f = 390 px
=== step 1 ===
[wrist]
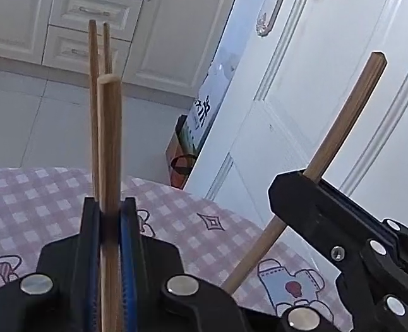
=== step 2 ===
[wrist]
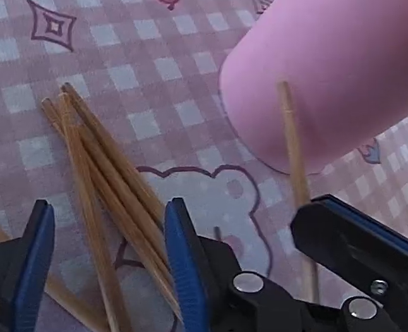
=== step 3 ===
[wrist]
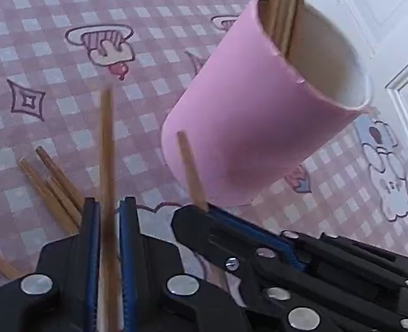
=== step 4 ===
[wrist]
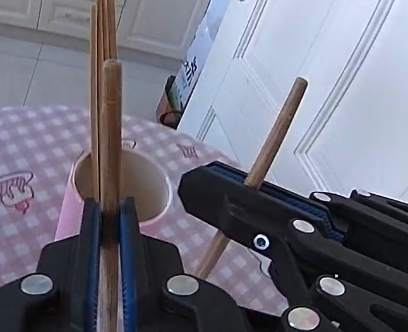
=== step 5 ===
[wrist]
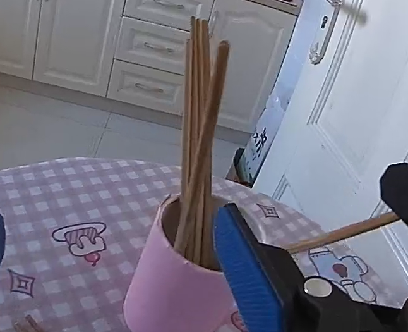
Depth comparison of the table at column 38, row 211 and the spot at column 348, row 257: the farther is the spot at column 348, row 257.
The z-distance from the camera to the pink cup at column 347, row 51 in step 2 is 13 centimeters.
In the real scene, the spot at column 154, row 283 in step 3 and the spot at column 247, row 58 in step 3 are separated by 12 centimeters, point to point.
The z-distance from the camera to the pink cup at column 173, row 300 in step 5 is 25 centimeters.
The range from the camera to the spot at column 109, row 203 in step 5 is 40 centimeters.
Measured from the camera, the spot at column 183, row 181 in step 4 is 14 centimeters away.
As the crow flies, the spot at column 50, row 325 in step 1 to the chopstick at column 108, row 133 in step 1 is 5 centimeters.
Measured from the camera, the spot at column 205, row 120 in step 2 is 18 centimeters away.
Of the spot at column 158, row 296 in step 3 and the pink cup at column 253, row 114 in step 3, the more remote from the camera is the pink cup at column 253, row 114 in step 3.
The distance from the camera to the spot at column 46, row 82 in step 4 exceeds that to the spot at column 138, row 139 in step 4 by 109 centimeters.
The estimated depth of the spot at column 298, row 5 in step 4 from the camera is 70 centimeters.
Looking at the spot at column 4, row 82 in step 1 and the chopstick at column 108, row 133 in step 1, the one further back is the spot at column 4, row 82 in step 1.
